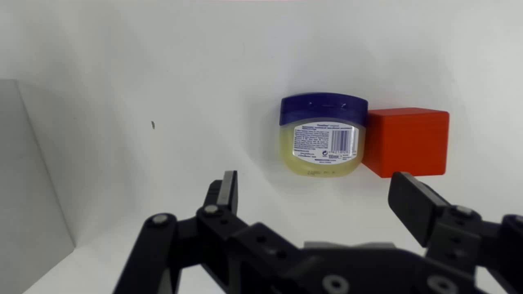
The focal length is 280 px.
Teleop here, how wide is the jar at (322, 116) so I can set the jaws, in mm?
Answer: 67mm
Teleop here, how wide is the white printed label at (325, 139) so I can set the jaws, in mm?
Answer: 34mm
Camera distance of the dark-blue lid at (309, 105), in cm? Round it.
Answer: 22cm
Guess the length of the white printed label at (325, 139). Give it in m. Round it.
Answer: 0.05m
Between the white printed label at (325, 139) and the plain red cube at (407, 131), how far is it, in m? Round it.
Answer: 0.06m
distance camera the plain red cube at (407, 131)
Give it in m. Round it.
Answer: 0.21m
